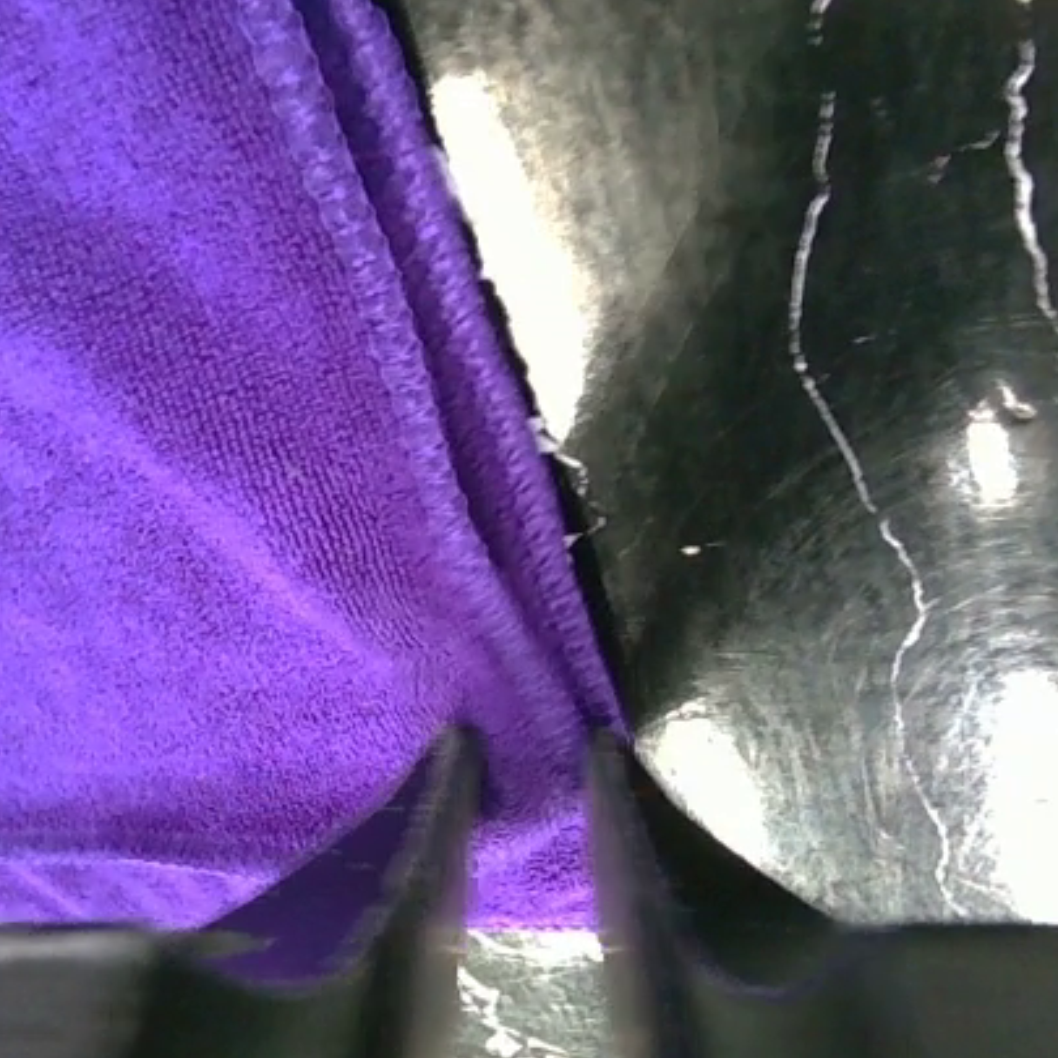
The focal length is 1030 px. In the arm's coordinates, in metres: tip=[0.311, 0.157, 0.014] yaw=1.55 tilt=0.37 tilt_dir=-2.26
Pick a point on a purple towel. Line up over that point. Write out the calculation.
Purple towel: pixel (126, 515)
Spot straight below the gripper: (533, 741)
Error right in the image ≈ -0.062 m
Error up in the image ≈ 0.029 m
Image right, in the arm's axes = (cos(yaw), sin(yaw)) = (cos(1.55), sin(1.55)) = (0.021, 1.000)
Image up, in the arm's axes = (-sin(yaw), cos(yaw)) = (-1.000, 0.021)
Move = error right × image right + error up × image up = -0.062 × (0.021, 1.000) + 0.029 × (-1.000, 0.021) = (-0.030, -0.061) m
New position = tip + move = (0.311, 0.157) + (-0.030, -0.061) = (0.281, 0.096) m
Length of the move = √((-0.030)² + (-0.061)²) = 0.068 m
Already lined up (within 0.02 m)? 0.068 ≥ 0.02, so no
